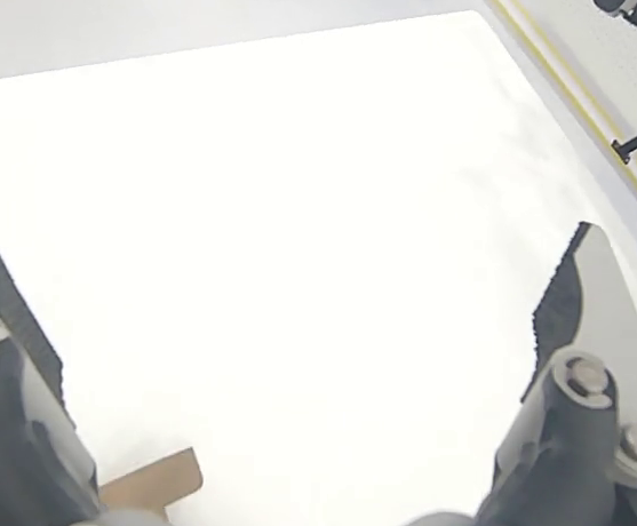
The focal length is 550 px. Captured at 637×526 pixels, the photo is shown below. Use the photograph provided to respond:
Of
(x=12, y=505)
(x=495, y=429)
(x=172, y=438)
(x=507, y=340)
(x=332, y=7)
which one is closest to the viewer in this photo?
(x=12, y=505)

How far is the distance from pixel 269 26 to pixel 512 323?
4.373 ft

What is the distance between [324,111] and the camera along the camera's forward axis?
484mm

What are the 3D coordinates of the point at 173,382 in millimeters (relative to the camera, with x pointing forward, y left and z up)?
(292, 76, -62)

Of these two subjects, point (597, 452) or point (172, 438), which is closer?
point (597, 452)

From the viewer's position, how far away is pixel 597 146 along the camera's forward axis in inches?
117.00

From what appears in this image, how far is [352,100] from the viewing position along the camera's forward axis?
0.524 m

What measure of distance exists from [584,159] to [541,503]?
3.060 m

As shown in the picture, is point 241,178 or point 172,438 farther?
point 241,178

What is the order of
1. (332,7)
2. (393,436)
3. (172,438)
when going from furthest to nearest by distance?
(332,7) → (393,436) → (172,438)

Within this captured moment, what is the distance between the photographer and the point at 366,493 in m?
0.348

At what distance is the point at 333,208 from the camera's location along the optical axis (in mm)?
438

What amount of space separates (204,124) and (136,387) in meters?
0.193

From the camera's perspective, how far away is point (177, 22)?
133.8 centimetres

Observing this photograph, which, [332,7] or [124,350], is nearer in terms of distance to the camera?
[124,350]

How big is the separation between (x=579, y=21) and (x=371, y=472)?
3259 millimetres

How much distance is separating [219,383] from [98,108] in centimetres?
18.3

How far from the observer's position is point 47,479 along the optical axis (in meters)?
0.069

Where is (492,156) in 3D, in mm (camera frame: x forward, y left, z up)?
(674, -215, 132)

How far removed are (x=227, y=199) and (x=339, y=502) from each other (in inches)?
7.85

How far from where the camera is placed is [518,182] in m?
0.686

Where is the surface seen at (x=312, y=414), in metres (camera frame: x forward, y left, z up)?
(0.344, 0.004, -0.091)

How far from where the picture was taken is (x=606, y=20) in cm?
283.2
